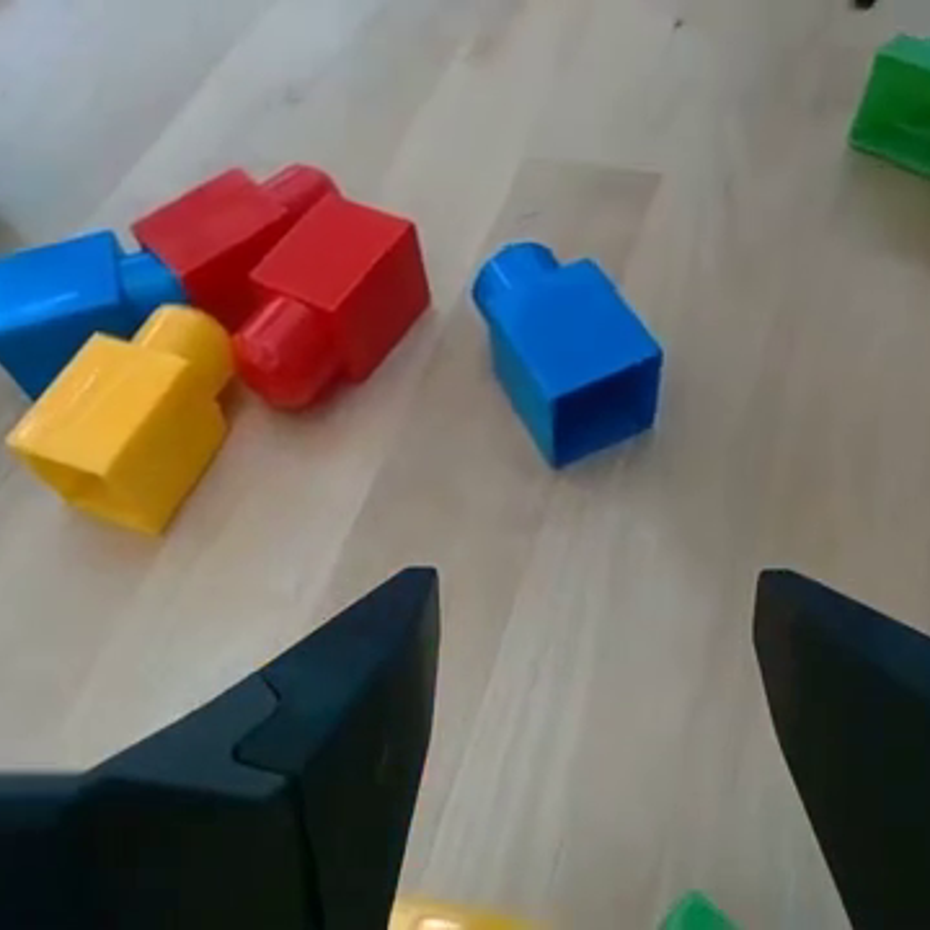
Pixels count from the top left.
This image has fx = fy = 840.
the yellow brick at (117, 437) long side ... 2.4in
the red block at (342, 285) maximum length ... 2.5in
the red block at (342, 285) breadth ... 1.6in
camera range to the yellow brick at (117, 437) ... 7.8in
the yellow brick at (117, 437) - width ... 1.6in
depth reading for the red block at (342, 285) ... 8.8in
